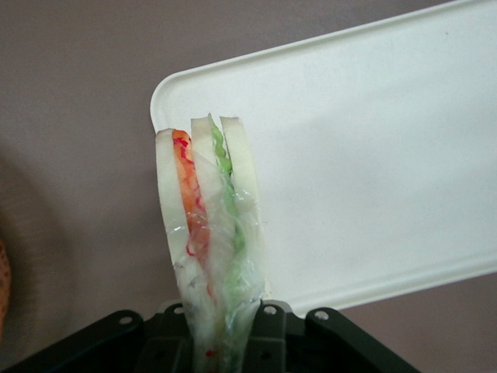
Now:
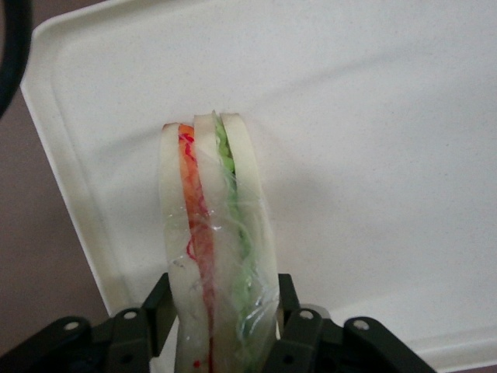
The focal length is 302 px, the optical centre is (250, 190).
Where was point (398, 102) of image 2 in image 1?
[379, 125]
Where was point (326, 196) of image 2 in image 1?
[336, 183]
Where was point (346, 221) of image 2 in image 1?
[348, 198]
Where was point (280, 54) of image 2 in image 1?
[309, 95]
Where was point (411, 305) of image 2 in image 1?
[389, 253]
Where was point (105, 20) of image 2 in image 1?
[202, 73]
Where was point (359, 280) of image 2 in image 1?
[356, 236]
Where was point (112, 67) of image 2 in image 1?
[205, 101]
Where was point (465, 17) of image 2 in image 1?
[415, 78]
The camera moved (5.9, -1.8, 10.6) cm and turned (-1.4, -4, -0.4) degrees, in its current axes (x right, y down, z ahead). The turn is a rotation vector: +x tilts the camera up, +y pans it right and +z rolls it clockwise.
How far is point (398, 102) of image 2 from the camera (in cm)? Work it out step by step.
In image 1: (379, 125)
Lens distortion: small
Corrected for the turn = (379, 125) rotated by (1.4, 4, 0.4) degrees = (406, 116)
Parallax in y = 116 - 102 = 14 px
Pixels from centre = 116 - 190 = -74 px
Depth = (focal length * move down - pixels from centre * move ahead) / parallax = (302 * (-1.8) - (-74) * 10.6) / 14 = (-543.6 - (-784.4)) / 14 = 240.8 / 14 = 17.2 cm
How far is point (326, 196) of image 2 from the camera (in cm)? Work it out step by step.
In image 1: (336, 183)
Lens distortion: small
Corrected for the turn = (336, 183) rotated by (1.4, 4, 0.4) degrees = (359, 176)
Parallax in x = 359 - 326 = 33 px
Pixels from centre = 359 - 250 = 109 px
Depth = (focal length * move right - pixels from centre * move ahead) / parallax = (302 * 5.9 - 109 * 10.6) / 33 = (1781.8 - 1155.4) / 33 = 626.4 / 33 = 19.0 cm
